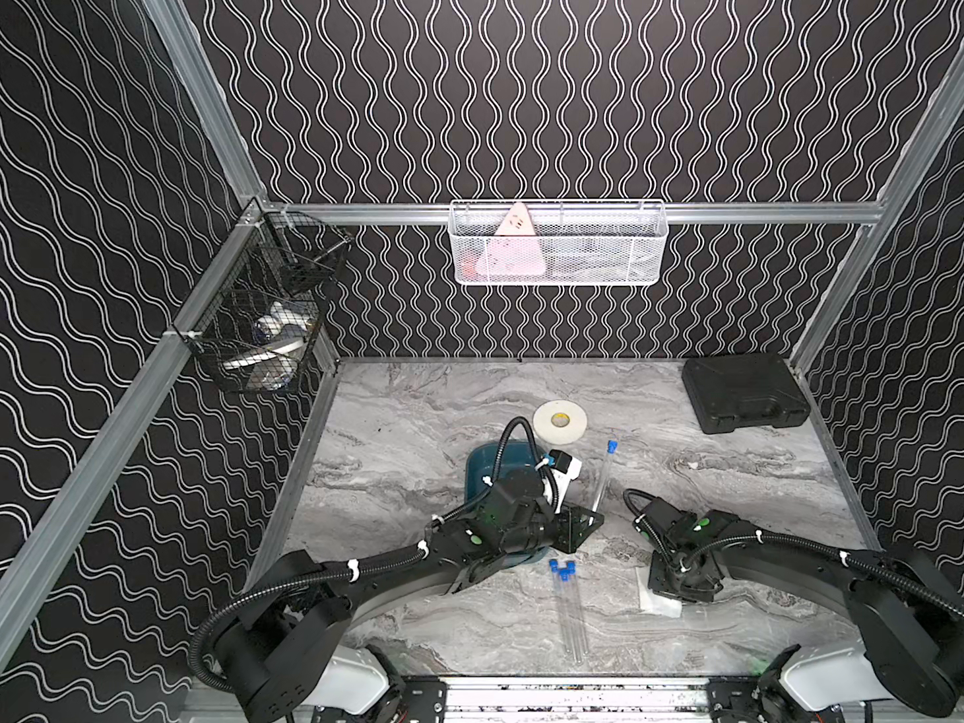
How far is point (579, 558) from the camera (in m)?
0.914
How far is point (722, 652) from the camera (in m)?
0.817
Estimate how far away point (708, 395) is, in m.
1.104
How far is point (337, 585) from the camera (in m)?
0.470
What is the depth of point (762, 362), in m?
1.149
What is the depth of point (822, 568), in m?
0.505
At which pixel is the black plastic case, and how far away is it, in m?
(730, 391), 1.098 m
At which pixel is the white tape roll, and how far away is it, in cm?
(560, 422), 110.9 cm
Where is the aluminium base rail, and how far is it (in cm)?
(471, 709), 76.8 cm
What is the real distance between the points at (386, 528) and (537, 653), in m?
0.369
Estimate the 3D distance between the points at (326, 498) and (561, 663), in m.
0.556
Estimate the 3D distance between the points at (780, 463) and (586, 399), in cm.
44.1
